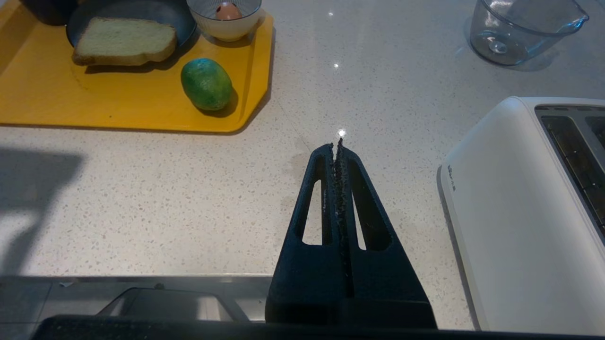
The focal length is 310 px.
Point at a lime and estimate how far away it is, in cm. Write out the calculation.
Pixel: (204, 77)
Opposite edges: (188, 61), (224, 106)
Span in pixels = √((224 − 188)² + (106 − 61)²) = 58 px
Physical span ≈ 7.1 cm
Depth = focal length × physical span ÷ span in pixels = 310 × 7.1 ÷ 58 = 37.9 cm
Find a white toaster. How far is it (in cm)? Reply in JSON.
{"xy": [522, 176], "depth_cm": 25.3}
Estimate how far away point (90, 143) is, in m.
0.396
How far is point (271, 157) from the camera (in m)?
0.396
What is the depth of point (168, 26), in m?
0.472
